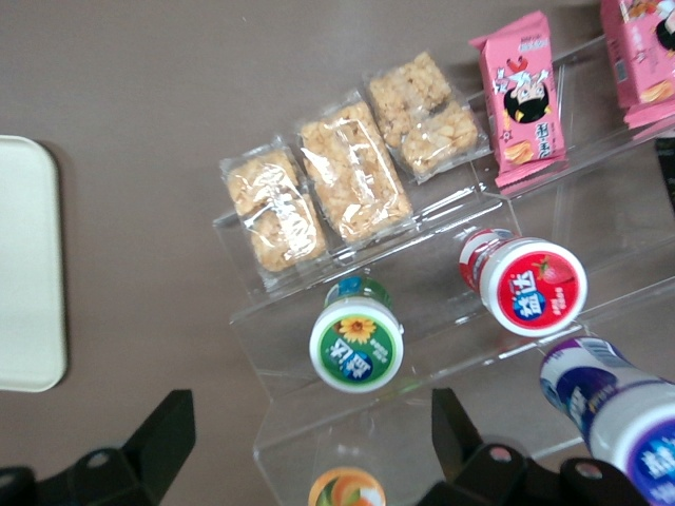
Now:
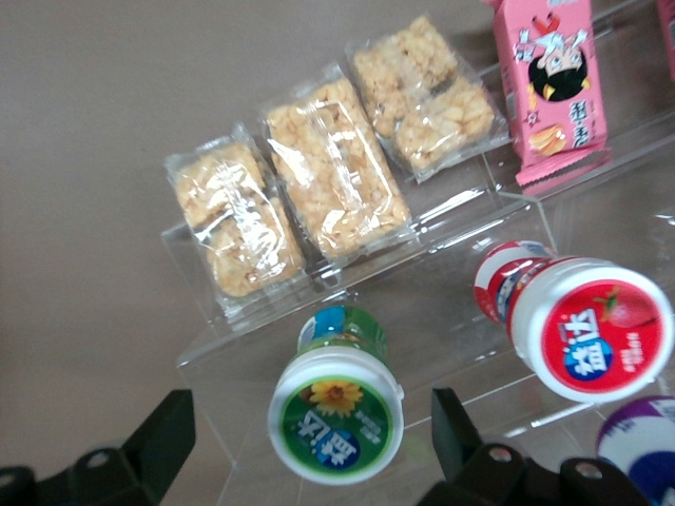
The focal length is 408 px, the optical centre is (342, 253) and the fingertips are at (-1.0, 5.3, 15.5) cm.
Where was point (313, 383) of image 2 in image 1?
[342, 319]
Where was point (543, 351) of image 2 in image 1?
[499, 300]
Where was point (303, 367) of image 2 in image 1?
[334, 309]
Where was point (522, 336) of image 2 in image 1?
[485, 291]
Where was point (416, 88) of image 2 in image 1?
[418, 109]
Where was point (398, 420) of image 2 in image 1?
[399, 347]
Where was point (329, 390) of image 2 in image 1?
[352, 324]
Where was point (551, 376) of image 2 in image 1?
[504, 318]
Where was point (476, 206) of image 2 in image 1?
[465, 202]
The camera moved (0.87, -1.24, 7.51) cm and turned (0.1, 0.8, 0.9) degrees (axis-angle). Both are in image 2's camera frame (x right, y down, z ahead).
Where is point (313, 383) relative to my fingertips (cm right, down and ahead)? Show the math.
Match in image 1: (342, 319)
Lens distortion: small
Without the rotation = (342, 319) rotated by (-0.1, -0.8, -0.9) degrees = (337, 320)
Parallax in y = 320 - 383 = -63 px
Pixels from centre = 320 - 253 = 67 px
Depth = (focal length · move down - pixels from centre · move ahead) / parallax = (408 · (-1.24) - 67 · 7.51) / (-63) = (-505.92 - 503.17) / (-63) = -1009.09 / (-63) = 16.0 cm
Right of the camera = (x - centre x) · depth / focal length = (313 - 342) · 16.0 / 408 = -1.1 cm
Down from the camera = (y - centre y) · depth / focal length = (383 - 253) · 16.0 / 408 = 5.1 cm
From the fingertips = (right, down, depth) - fingertips = (-1.1, 5.1, 16.0) - (-1.0, 5.3, 15.5) = (-0.1, -0.2, 0.5) cm
If I closed now, would that point be between the fingertips? maybe
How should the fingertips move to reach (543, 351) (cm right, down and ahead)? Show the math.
Match in image 1: (499, 300)
Lens distortion: small
Without the rotation = (499, 300) rotated by (-0.1, -0.8, -0.9) degrees = (493, 298)
Parallax in y = 298 - 351 = -53 px
Pixels from centre = 298 - 253 = 45 px
Depth = (focal length · move down - pixels from centre · move ahead) / parallax = (408 · (-1.24) - 45 · 7.51) / (-53) = (-505.92 - 337.95) / (-53) = -843.87 / (-53) = 15.9 cm
Right of the camera = (x - centre x) · depth / focal length = (543 - 342) · 15.9 / 408 = 7.8 cm
Down from the camera = (y - centre y) · depth / focal length = (351 - 253) · 15.9 / 408 = 3.8 cm
From the fingertips = (right, down, depth) - fingertips = (7.8, 3.8, 15.9) - (-1.0, 5.3, 15.5) = (8.8, -1.5, 0.4) cm
If I closed now, would that point be between the fingertips? no
